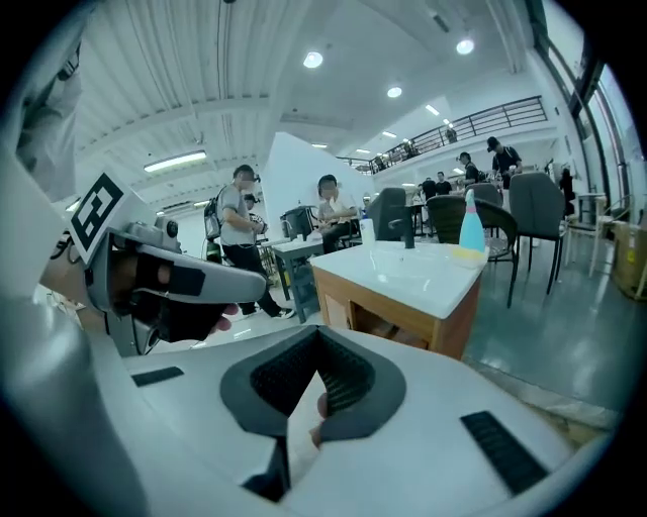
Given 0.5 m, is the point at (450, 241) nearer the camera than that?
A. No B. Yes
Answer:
A
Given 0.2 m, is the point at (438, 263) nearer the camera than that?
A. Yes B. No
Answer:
B
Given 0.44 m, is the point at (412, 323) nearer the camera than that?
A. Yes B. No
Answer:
A
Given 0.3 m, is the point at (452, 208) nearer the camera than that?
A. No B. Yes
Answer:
A
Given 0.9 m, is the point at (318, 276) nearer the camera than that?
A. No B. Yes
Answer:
B
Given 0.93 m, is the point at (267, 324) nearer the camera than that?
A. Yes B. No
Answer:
B
